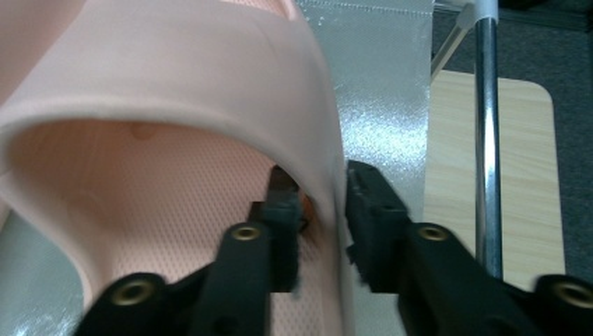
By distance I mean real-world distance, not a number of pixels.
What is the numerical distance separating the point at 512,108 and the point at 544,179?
8.2 centimetres

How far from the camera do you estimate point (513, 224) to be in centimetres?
30.0

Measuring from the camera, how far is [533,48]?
0.674 m

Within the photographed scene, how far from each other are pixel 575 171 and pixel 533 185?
1.347 feet

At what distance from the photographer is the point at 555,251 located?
0.295 meters

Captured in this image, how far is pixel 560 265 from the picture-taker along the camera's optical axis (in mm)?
293

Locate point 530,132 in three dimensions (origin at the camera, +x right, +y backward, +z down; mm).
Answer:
(250, -322, -38)

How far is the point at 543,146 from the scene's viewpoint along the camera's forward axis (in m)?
0.318

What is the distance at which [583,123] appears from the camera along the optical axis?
2.021 ft

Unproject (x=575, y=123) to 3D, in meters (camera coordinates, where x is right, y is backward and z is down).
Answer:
(0.571, -0.617, -0.089)

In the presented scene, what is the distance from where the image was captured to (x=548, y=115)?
0.326 metres

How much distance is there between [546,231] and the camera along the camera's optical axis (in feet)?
0.982

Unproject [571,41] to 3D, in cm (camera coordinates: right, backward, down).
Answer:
(61.3, -67.4, -28.1)

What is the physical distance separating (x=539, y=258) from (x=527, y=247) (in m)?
0.014

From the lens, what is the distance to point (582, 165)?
590mm
